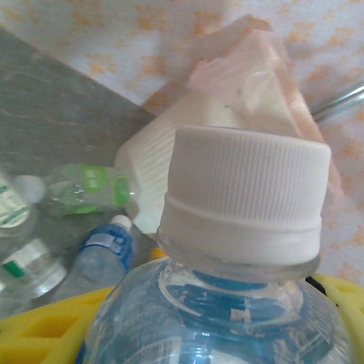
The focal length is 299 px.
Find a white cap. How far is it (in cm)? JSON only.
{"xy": [245, 193], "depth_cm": 5.9}
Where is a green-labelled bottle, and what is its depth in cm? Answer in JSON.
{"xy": [87, 189], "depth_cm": 36.7}
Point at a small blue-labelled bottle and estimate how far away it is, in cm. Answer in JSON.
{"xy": [105, 254], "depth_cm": 34.6}
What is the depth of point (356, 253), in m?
0.683
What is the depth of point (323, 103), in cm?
78.4
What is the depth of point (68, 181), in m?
0.354
